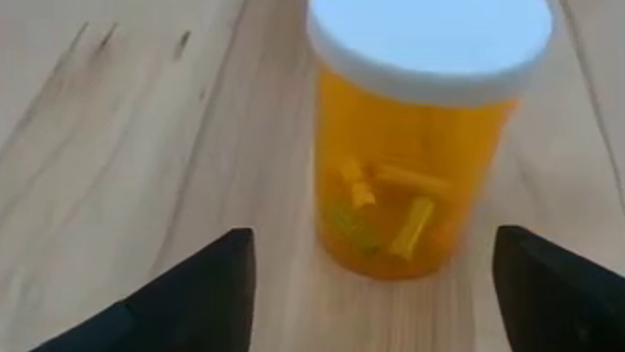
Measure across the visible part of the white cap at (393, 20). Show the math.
True size ≈ 4.1 cm
Endpoints: (308, 12), (549, 36)
Size in pixels = √((549 − 308)² + (36 − 12)²) = 242 px
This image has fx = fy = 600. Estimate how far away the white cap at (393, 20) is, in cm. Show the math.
Distance from the camera = focal length × true size / size in pixels = 600 × 4.1 / 242 = 10.2 cm
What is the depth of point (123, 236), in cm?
15.0
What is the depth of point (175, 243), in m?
0.150
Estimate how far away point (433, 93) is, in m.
0.097
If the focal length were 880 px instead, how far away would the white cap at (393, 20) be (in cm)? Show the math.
Distance from the camera = focal length × true size / size in pixels = 880 × 4.1 / 242 = 14.9 cm
